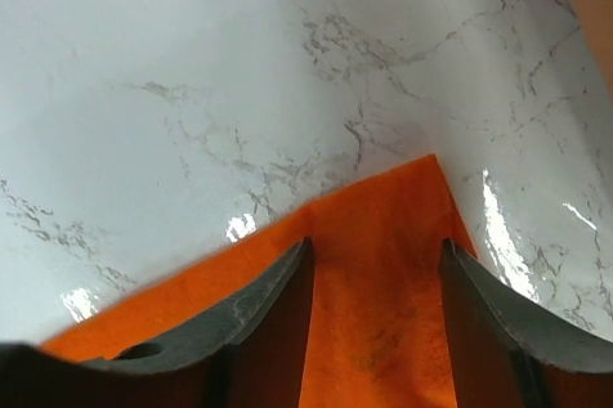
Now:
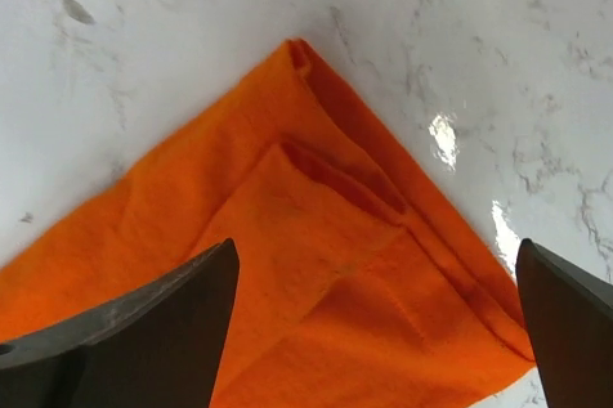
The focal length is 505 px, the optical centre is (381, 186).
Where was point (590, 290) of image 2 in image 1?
on the gripper
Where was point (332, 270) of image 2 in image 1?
out of view
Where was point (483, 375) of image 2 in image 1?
out of view
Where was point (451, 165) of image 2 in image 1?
out of view
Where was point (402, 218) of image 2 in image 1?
out of view
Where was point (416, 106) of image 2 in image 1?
out of view
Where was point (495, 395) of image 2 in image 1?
out of view
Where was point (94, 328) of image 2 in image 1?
on the gripper
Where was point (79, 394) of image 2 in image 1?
on the gripper
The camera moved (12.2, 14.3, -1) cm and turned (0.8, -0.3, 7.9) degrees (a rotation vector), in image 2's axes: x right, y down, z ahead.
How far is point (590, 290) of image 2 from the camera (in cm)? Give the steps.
In image 1: it moves with the camera, so can't triangulate
Estimated depth ≈ 10.4 cm
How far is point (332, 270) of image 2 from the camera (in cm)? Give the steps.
In image 1: out of view, so can't triangulate
Estimated depth ≈ 19.0 cm
